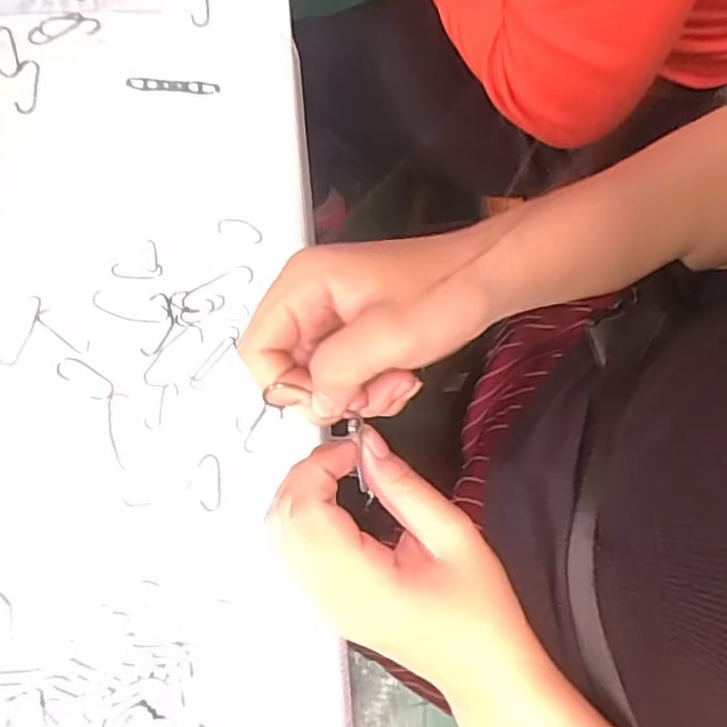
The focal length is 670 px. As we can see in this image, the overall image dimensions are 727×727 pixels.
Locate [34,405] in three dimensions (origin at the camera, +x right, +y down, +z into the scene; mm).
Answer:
(-205, 26, 417)

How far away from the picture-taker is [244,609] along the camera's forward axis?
0.390 m

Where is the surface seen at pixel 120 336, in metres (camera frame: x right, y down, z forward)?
(-0.156, -0.017, 0.429)

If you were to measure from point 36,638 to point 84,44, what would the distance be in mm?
403

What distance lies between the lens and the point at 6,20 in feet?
1.597

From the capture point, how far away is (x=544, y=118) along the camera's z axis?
39.3cm

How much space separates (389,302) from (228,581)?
0.240 meters

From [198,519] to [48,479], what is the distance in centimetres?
9.6

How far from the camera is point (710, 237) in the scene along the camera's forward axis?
297 mm

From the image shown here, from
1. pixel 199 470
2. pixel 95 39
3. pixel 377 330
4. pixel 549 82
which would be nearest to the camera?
pixel 377 330

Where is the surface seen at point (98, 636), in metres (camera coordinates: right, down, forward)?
(-0.152, 0.156, 0.383)

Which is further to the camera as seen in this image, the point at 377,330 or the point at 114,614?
the point at 114,614

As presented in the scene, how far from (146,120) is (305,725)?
0.404 m

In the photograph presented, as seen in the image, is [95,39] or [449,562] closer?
[449,562]

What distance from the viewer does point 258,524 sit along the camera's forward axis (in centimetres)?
40.0

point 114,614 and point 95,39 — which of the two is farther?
point 95,39

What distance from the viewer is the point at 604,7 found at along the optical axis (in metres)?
0.328

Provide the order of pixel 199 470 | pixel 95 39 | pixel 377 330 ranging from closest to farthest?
1. pixel 377 330
2. pixel 199 470
3. pixel 95 39

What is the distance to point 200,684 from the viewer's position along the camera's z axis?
1.235ft

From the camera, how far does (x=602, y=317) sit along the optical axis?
30.8 centimetres

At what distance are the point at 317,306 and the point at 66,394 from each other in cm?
24.8

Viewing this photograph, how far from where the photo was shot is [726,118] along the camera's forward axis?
31.0cm
